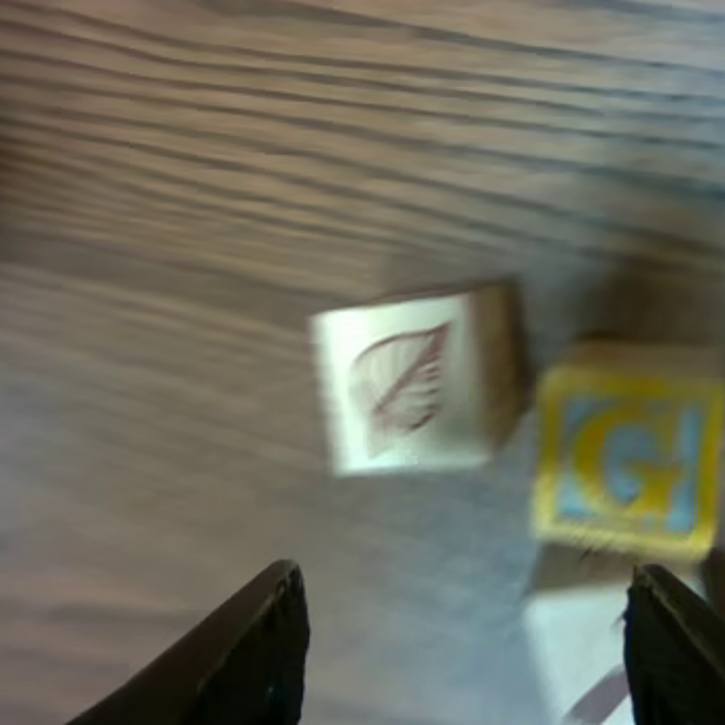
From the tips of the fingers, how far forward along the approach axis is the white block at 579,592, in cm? roughly 2.0 centimetres
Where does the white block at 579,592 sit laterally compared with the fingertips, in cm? 2.1 centimetres right
